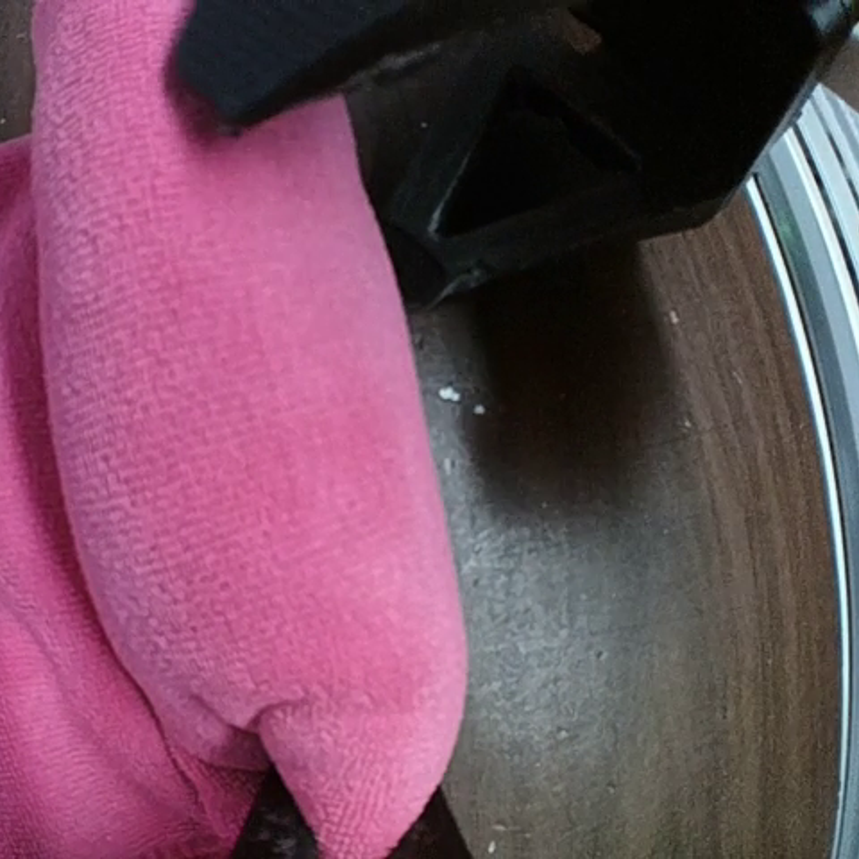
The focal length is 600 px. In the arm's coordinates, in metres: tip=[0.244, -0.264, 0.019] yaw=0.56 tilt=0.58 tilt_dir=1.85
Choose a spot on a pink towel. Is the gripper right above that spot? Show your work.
Pink towel: at (104, 550)
Spot straight below the gripper: (336, 728)
Error right in the image ~ -0.035 m
Error up in the image ~ 0.037 m
Image right, in the arm's axes = (cos(yaw), sin(yaw)) = (cos(0.56), sin(0.56)) = (0.847, 0.531)
Image up, in the arm's axes = (-sin(yaw), cos(yaw)) = (-0.531, 0.847)
Move = error right * image right + error up * image up = -0.035 * (0.847, 0.531) + 0.037 * (-0.531, 0.847) = (-0.049, 0.013) m
New position = tip + move = (0.244, -0.264) + (-0.049, 0.013) = (0.195, -0.251) m
Length of the move = sqrt((-0.049)**2 + 0.013**2) = 0.051 m
Lined up (within 0.02 m)? 0.051 >= 0.02, so no
